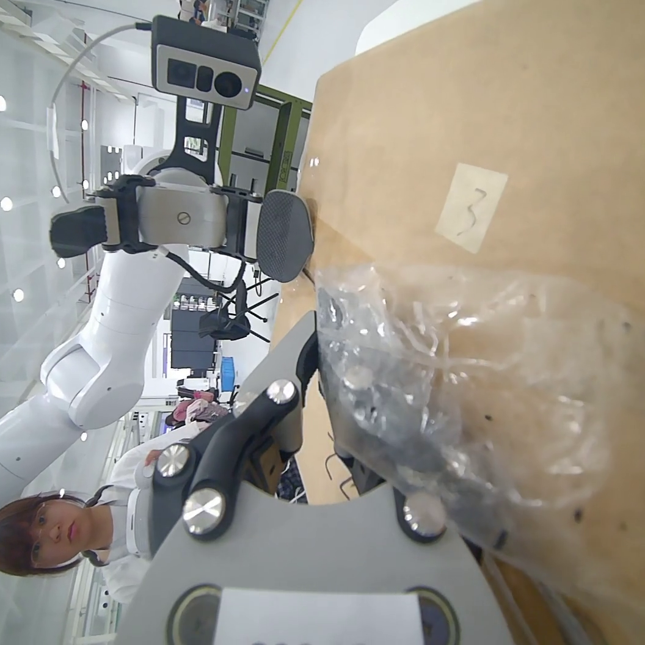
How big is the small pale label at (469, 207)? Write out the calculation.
Real size ≈ 2.0 cm
Endpoints: (456, 243), (484, 168)
Size in pixels = √((484 - 456)² + (243 - 168)²) = 80 px
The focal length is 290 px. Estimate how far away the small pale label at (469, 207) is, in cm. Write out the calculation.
Distance from the camera = focal length × real size / size in pixels = 290 × 2.0 / 80 = 7.2 cm
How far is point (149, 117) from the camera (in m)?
5.413
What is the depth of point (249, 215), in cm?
19.4
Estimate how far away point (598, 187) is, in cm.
5.1
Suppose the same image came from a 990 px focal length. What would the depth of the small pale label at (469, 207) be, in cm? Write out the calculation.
Distance from the camera = focal length × real size / size in pixels = 990 × 2.0 / 80 = 24.8 cm
